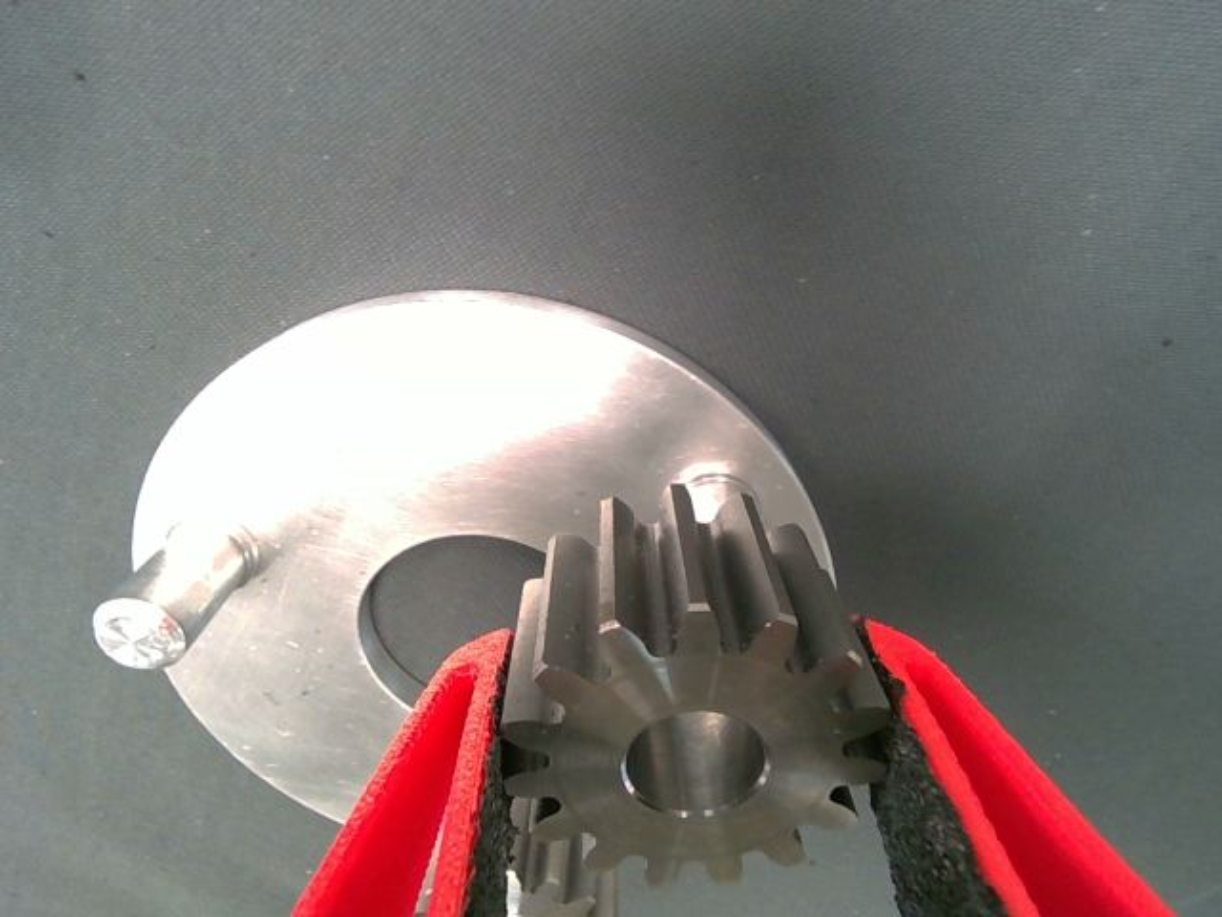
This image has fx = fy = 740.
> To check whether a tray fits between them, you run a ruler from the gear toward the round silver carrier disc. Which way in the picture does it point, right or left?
Left
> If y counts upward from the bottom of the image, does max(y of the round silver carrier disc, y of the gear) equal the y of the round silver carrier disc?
Yes
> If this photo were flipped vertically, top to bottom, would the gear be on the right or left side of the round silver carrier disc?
Right
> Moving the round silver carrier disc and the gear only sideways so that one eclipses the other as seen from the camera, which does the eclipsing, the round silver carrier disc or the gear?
The gear
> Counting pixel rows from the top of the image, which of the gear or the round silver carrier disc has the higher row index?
The gear
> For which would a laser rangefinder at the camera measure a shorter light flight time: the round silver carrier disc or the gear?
The gear
